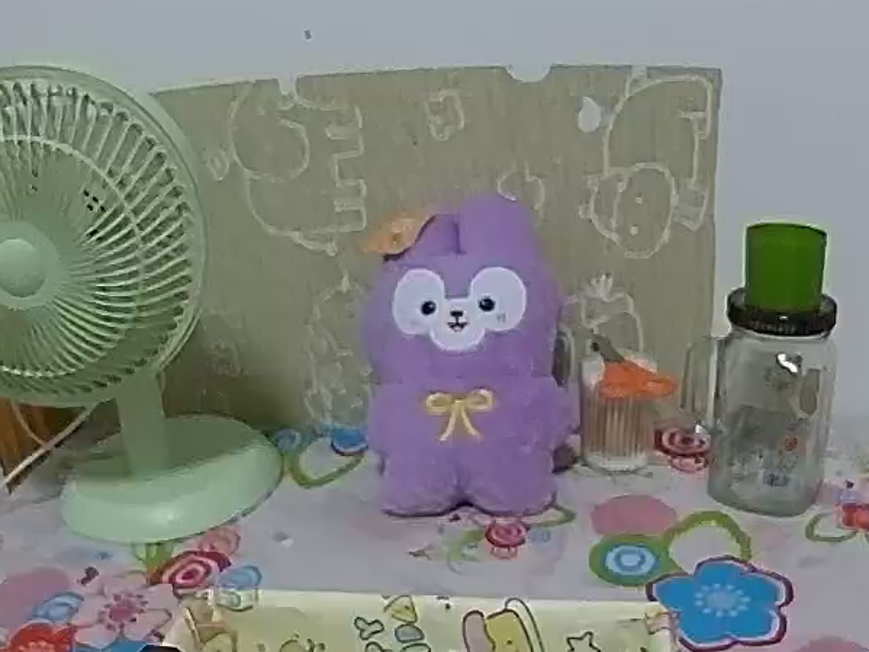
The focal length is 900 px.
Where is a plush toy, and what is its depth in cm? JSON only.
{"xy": [470, 414], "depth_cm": 57.6}
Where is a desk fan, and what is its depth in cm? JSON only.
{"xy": [42, 198], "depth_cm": 43.7}
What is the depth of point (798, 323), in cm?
53.2
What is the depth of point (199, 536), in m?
0.581
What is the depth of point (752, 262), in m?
0.542
